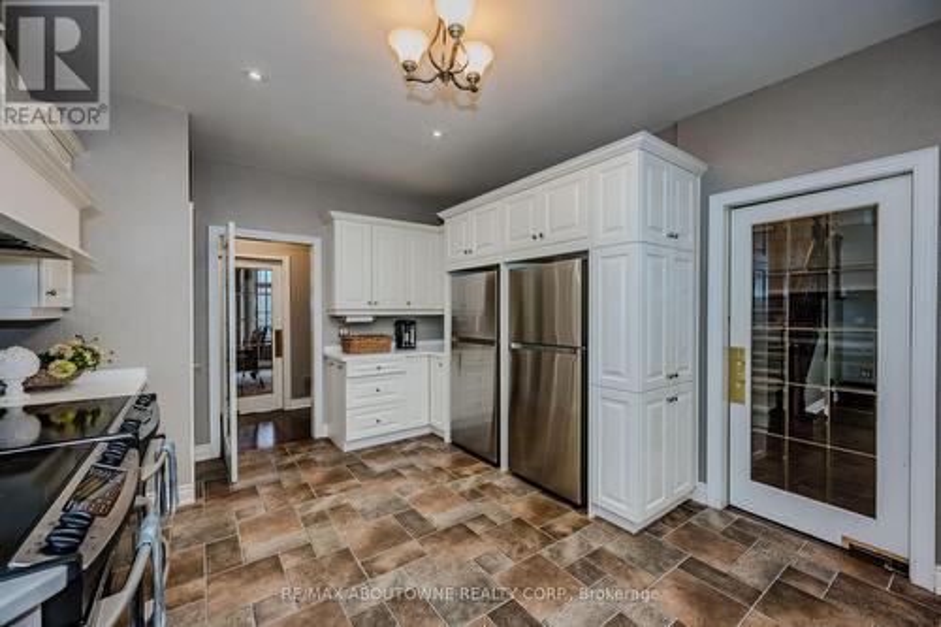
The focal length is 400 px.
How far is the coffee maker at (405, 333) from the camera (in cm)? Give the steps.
Endpoints: (405, 319), (405, 350)
True span ≈ 35.6 cm
Apparent span = 350 − 319 = 31 px
Depth = focal length × true span ÷ apparent span = 400 × 35.6 ÷ 31 = 459.4 cm
